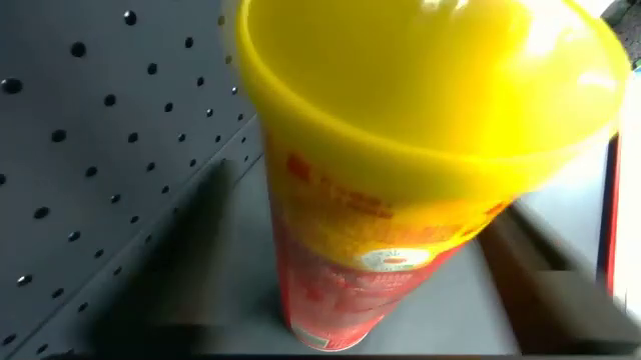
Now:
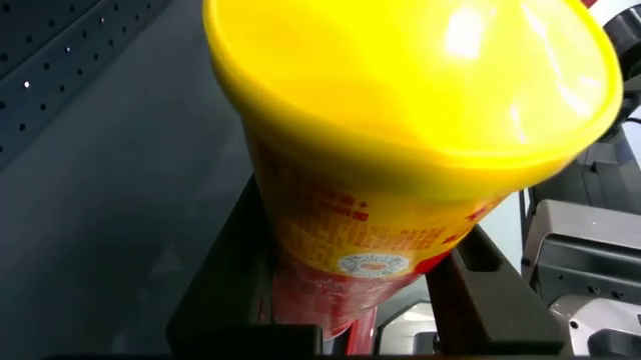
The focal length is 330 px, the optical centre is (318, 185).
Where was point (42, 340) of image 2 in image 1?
out of view
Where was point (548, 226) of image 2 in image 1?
out of view
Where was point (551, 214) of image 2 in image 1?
out of view
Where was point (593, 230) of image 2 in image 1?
out of view
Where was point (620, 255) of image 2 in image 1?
out of view
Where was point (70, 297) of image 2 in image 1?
out of view
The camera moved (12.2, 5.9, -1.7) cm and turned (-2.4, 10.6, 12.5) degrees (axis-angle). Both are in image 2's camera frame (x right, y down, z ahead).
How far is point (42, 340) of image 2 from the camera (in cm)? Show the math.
Match in image 1: out of view, so can't triangulate
Estimated depth ≈ 20.4 cm
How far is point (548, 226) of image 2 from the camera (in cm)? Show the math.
Match in image 1: out of view, so can't triangulate
Estimated depth ≈ 38.7 cm
